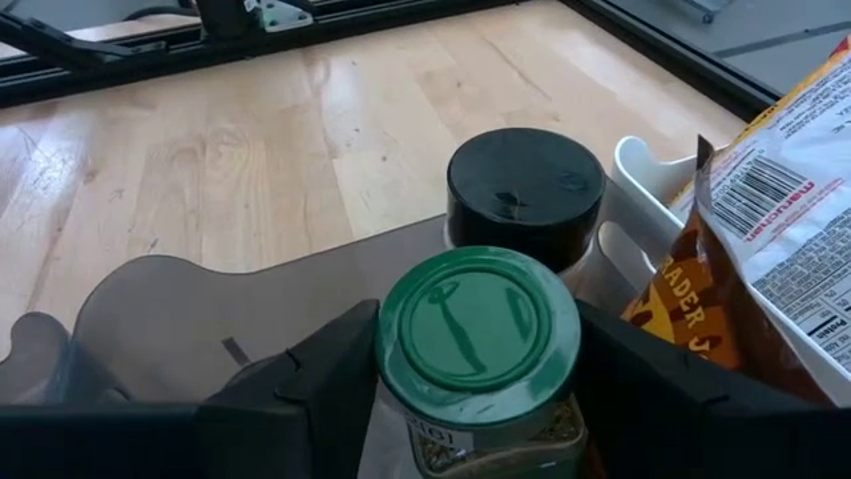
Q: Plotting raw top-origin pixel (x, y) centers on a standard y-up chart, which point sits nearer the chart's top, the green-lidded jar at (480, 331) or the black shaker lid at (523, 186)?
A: the green-lidded jar
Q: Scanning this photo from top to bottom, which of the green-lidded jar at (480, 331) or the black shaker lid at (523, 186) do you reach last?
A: the green-lidded jar
